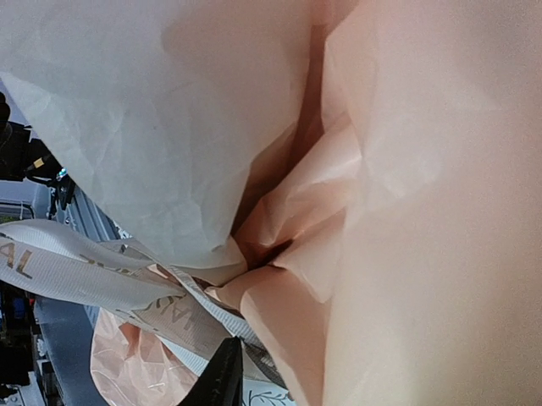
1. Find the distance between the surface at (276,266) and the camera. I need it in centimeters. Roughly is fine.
9
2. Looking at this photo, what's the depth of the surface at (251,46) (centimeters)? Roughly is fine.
7
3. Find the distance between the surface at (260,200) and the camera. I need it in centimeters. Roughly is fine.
9
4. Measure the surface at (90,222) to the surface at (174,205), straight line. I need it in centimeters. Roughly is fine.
31
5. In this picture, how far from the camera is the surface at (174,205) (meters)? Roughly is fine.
0.07
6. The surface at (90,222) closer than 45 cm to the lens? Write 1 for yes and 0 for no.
1
